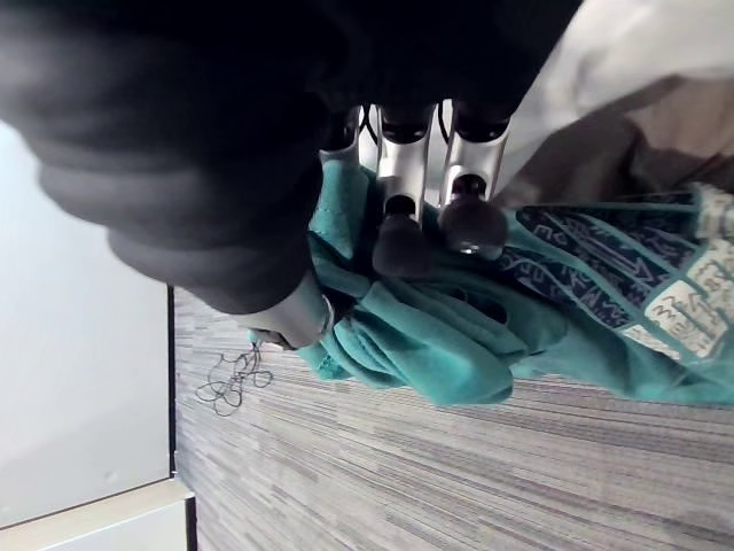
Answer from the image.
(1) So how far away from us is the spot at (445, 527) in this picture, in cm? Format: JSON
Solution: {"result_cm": 70.0}
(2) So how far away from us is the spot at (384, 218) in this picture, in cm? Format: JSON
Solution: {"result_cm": 12.4}
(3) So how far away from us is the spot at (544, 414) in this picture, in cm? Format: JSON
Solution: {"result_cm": 57.3}
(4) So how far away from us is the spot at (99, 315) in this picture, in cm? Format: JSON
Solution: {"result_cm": 181.7}
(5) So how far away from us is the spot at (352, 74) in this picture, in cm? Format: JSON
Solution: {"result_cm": 5.9}
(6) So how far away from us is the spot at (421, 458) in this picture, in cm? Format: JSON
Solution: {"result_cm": 74.8}
